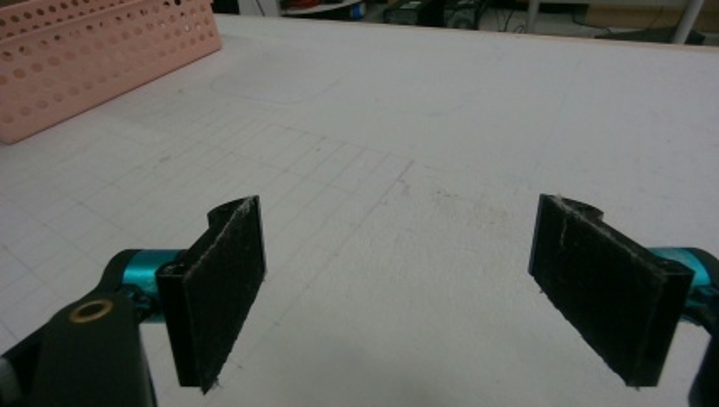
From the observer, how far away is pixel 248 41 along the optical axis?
0.519m

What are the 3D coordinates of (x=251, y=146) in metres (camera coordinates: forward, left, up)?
(0.297, 0.086, 0.046)

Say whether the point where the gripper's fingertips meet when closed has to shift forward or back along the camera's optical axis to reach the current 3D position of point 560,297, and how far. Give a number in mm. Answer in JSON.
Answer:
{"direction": "back", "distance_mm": 24}

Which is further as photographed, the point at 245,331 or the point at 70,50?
the point at 70,50

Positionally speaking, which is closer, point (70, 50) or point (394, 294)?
point (394, 294)

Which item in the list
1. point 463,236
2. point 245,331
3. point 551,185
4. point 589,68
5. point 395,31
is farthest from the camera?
point 395,31

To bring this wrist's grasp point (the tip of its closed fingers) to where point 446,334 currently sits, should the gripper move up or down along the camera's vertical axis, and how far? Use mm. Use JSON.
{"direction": "down", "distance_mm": 51}

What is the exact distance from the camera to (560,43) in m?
0.387

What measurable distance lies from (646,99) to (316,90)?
281mm

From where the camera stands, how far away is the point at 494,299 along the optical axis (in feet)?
0.556

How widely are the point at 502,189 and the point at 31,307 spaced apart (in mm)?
273

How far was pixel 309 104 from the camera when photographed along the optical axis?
0.344 meters

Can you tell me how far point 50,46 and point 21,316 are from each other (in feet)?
0.933

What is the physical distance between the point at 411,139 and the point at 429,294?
0.137 m

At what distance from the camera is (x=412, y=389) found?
0.144 m

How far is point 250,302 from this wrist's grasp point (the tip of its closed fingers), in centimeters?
4.5

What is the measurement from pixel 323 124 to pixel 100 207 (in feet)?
0.575

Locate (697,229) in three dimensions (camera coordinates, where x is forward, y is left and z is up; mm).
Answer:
(186, -172, -14)

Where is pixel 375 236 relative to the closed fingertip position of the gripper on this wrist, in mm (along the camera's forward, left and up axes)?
(96, -1, -12)

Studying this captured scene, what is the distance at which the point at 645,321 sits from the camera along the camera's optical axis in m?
0.064

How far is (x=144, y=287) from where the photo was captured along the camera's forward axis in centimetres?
7.1

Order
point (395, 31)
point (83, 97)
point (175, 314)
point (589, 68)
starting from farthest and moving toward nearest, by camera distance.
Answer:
point (395, 31), point (83, 97), point (589, 68), point (175, 314)

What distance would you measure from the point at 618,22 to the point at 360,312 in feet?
8.317

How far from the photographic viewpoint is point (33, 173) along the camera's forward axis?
0.304 metres

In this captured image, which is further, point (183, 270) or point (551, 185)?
point (551, 185)

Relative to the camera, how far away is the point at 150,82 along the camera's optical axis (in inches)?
17.36

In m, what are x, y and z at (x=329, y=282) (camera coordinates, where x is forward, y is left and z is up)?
(0.187, 0.015, -0.040)
